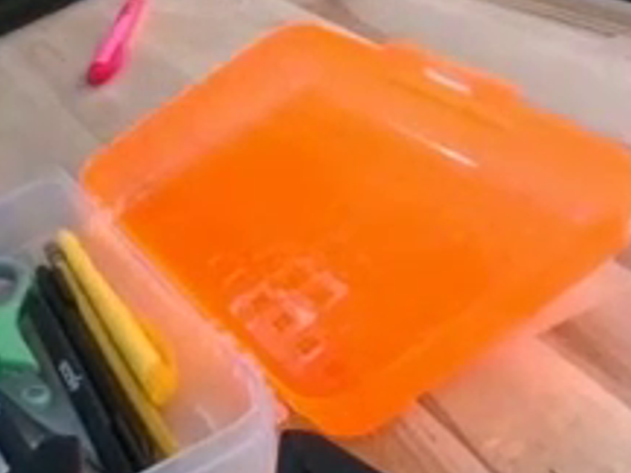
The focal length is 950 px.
Prompt: Are the camera and the point at x=422, y=305 more than 20 centimetres apart?
Response: Yep

Prompt: If you stretched a string from the point at x=56, y=240 straight to the point at x=515, y=182, how long would it be, in centimetres? No need to be exact. Don't use digits.
Response: Nineteen centimetres

Prompt: Estimate the distance from the camera to the point at x=515, y=182. (Unit: centimetres) No need to be exact. Don't use digits.
Response: Thirty-seven centimetres

Prompt: In this picture, how far from the camera is the point at x=550, y=363, in centimetres? No need to be exact. Don't use digits.
Response: Thirty-three centimetres

Prompt: the depth at the point at x=205, y=410, in centimetres? No need to be exact. Don't use digits.
Response: Thirty-three centimetres

Prompt: Am I right that the point at x=56, y=240 is closer to the camera than the point at x=226, y=407, or not?
Response: Nope

Prompt: depth of the point at x=574, y=383
(Unit: centimetres) No need to be exact. Don't use digits.
Response: Thirty-two centimetres

